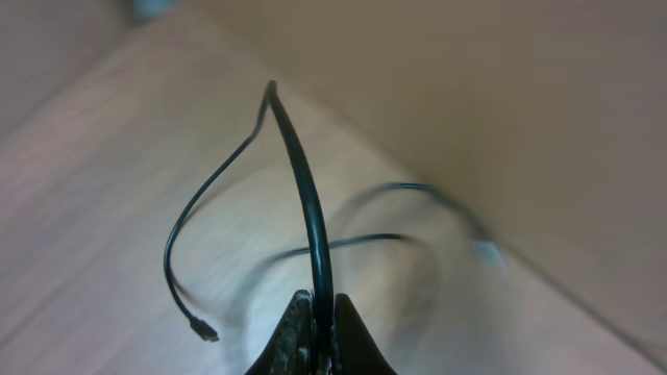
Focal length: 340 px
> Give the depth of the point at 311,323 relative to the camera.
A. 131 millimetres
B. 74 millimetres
B
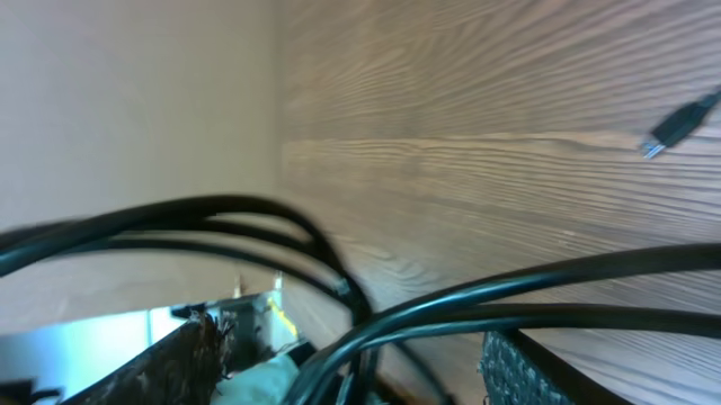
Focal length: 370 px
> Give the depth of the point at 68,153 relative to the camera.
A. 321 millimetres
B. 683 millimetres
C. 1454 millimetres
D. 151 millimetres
B
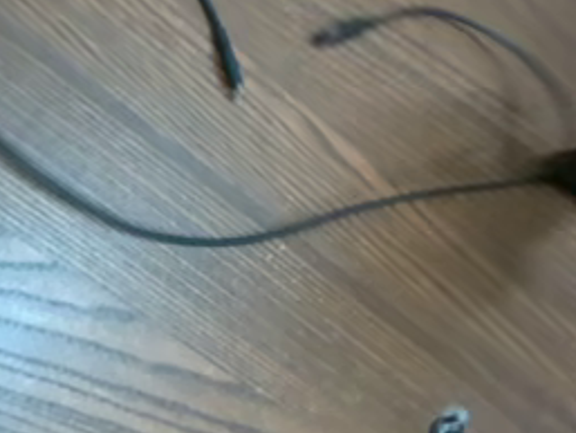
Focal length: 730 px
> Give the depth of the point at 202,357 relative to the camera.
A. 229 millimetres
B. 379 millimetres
B
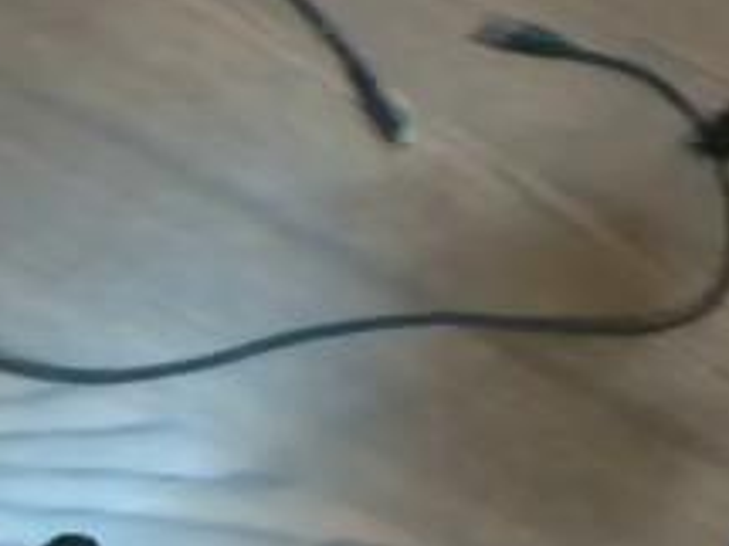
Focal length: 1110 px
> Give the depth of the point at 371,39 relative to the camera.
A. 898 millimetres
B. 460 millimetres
B
